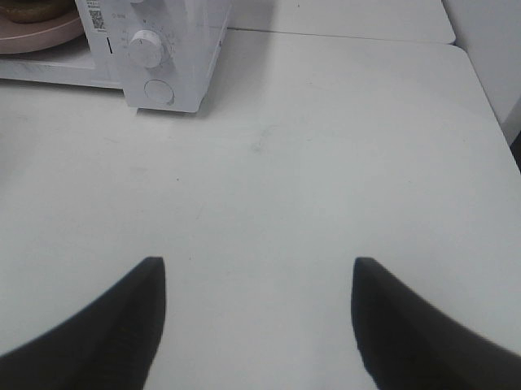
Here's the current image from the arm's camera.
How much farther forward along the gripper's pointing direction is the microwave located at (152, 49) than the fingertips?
The microwave located at (152, 49) lies ahead of the gripper tips, along the gripper axis, by 36.3 cm.
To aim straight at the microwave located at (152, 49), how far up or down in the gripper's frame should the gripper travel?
Viewed through the wrist-mounted camera, the microwave located at (152, 49) is displaced vertically from the gripper's boresight by 4.6 cm up.
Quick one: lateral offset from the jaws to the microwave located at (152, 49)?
With respect to the gripper tips, the lateral displacement of the microwave located at (152, 49) is 10.8 cm to the left.
